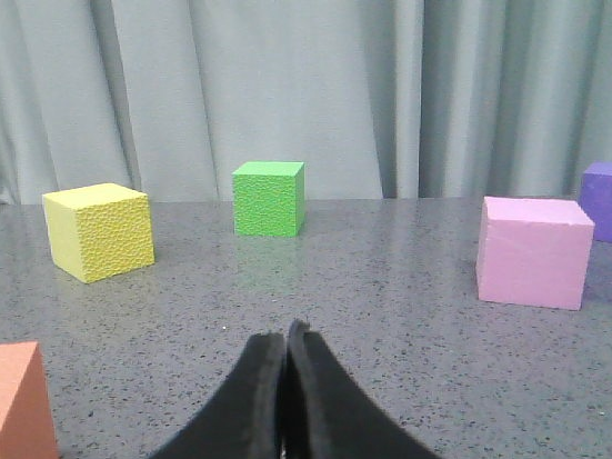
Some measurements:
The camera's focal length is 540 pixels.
Planning a pinch grasp on the yellow cube at column 99, row 227: how wide is it? Report lengths in cm. 8.1cm.
Depth of the purple cube at column 610, row 183 from the viewer? Report lengths in cm. 47.3cm.
